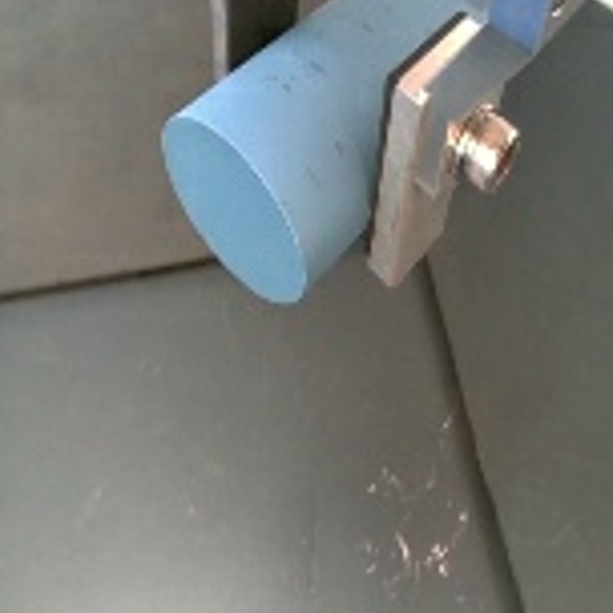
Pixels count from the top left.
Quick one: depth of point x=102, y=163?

31.8 cm

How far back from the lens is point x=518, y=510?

26.6 cm

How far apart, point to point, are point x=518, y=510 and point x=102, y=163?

23.1 cm

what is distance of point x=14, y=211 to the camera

31.8 cm

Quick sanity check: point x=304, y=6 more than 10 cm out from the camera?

yes

